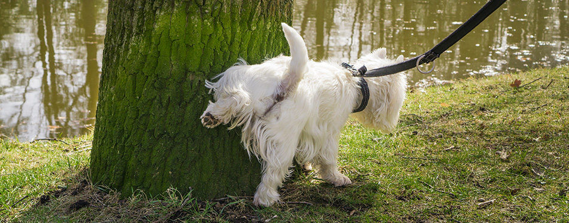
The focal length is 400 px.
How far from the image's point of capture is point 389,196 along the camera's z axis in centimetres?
307

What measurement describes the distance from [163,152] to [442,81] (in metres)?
6.44

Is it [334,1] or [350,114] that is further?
[334,1]

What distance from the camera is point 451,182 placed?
3.23 m

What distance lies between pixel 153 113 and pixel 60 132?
389 cm

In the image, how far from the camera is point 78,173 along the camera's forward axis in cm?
312

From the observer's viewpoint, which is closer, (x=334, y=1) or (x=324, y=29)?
(x=324, y=29)

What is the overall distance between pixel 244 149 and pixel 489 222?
1.75 m

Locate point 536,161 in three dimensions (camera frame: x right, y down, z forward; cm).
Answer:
(214, 42, 342)

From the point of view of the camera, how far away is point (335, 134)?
304 cm

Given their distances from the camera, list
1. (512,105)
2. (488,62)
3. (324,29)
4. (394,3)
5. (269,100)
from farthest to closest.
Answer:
1. (394,3)
2. (324,29)
3. (488,62)
4. (512,105)
5. (269,100)

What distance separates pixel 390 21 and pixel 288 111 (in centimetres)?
1083

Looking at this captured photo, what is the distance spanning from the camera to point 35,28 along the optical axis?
993 cm

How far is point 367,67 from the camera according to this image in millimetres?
3334

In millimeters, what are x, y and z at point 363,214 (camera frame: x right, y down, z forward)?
(557, 723, 2828)

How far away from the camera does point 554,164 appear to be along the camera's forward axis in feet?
11.0

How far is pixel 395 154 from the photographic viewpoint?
380 centimetres

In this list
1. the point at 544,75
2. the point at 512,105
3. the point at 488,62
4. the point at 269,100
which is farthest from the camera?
the point at 488,62

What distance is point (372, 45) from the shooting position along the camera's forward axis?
10320mm

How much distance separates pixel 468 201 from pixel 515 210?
0.31 metres

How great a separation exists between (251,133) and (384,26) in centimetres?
1018

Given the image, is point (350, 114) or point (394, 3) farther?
point (394, 3)

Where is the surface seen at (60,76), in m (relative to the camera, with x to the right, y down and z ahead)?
(-4.16, -0.64, 7.48)
